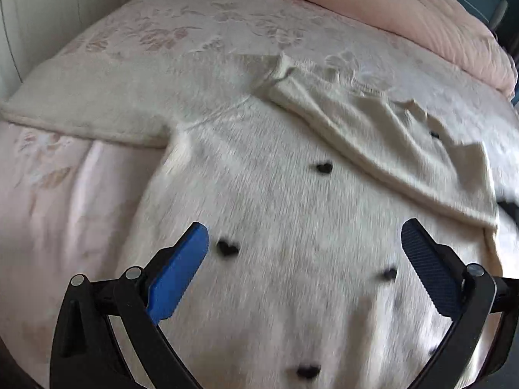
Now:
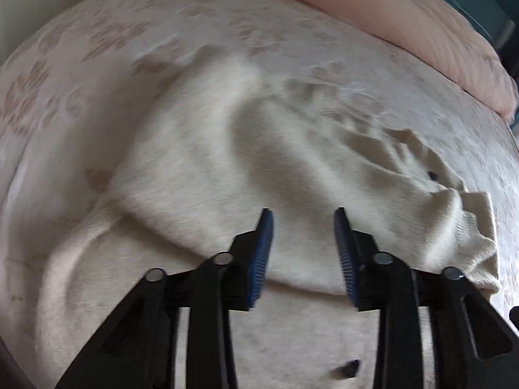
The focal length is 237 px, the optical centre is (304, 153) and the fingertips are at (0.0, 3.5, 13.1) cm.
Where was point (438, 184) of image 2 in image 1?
[438, 141]
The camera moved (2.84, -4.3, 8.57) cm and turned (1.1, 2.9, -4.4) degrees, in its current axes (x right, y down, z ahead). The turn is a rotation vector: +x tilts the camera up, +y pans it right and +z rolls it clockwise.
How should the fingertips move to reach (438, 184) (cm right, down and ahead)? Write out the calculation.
In image 1: (438, 141)
Lens distortion: too large to triangulate
Depth ≈ 30.0 cm
Right of the camera ≈ 19.3 cm
Down from the camera ≈ 4.4 cm
From the fingertips = (right, down, depth) − fingertips = (19.3, 4.4, 30.0) − (0.0, 3.5, 13.1) = (19.3, 0.9, 16.9) cm
Is that point where the fingertips would close? no
